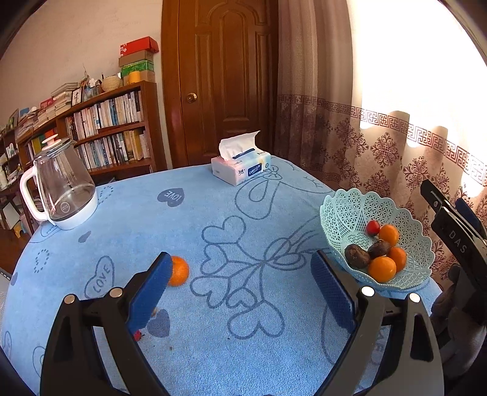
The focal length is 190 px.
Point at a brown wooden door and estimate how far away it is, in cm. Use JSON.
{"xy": [225, 82], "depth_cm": 112.0}
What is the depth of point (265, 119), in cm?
128.9
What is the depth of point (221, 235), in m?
0.296
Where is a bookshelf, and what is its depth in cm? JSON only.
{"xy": [100, 134], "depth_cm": 96.1}
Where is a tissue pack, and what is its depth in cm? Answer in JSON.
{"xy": [242, 167], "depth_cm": 42.0}
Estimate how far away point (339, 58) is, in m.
0.632
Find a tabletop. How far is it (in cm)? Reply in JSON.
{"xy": [213, 350], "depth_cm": 14.8}
